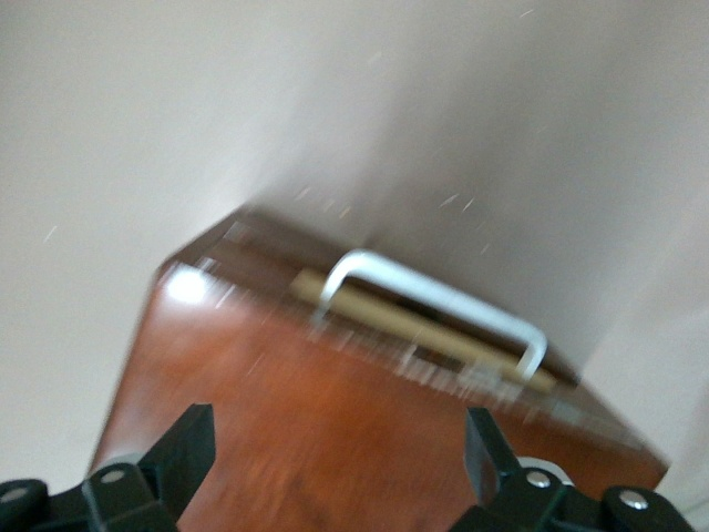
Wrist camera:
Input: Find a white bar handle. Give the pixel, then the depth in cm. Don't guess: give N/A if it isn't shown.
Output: (431, 290), 28.9 cm
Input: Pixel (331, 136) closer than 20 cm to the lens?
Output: nope
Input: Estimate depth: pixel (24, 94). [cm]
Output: 38.5 cm
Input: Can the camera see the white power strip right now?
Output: nope
